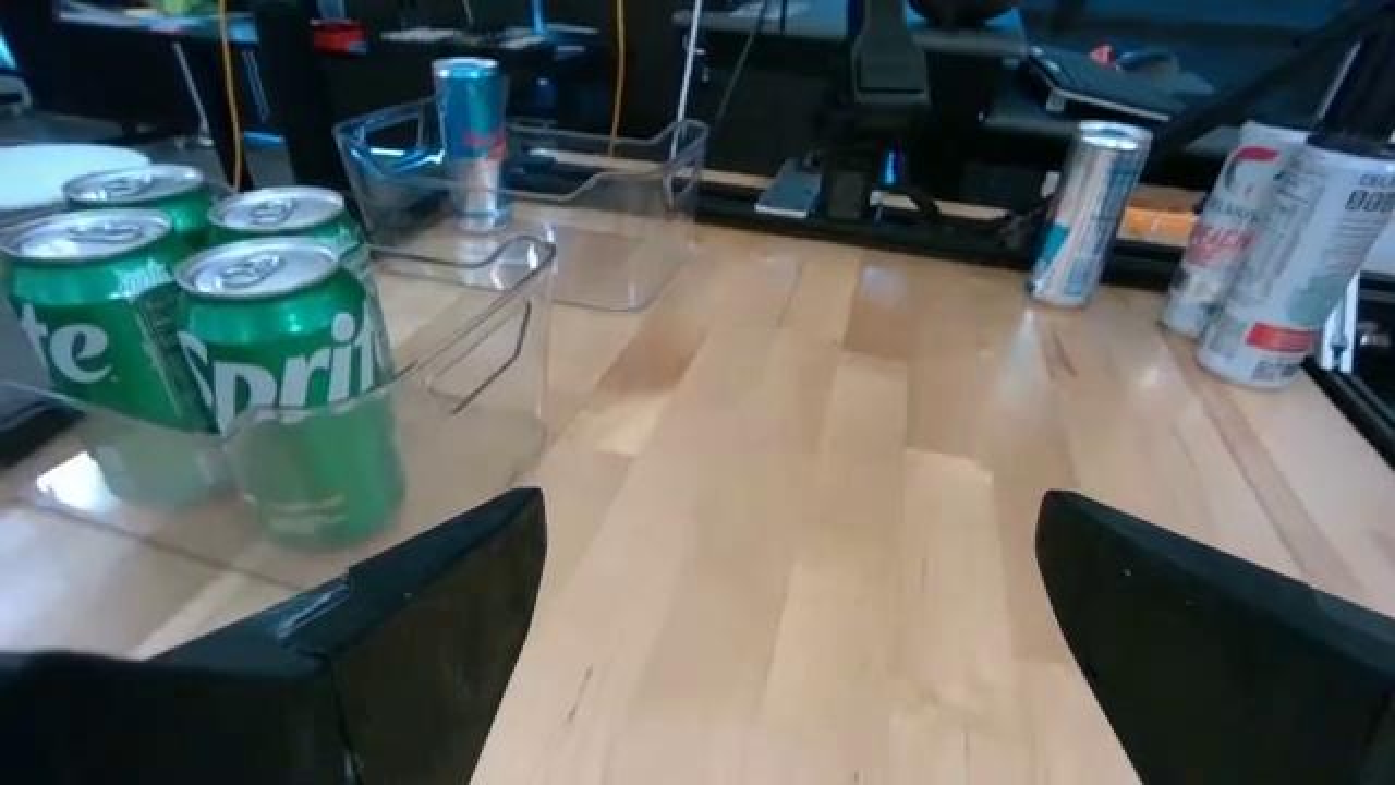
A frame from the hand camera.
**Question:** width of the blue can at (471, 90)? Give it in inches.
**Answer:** 1.8 in

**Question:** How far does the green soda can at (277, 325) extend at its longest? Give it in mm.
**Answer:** 130 mm

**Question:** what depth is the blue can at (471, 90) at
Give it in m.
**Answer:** 0.537 m

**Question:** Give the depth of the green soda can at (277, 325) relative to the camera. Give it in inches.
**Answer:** 10.0 in

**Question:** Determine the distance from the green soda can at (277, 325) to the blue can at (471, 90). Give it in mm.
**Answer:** 352 mm

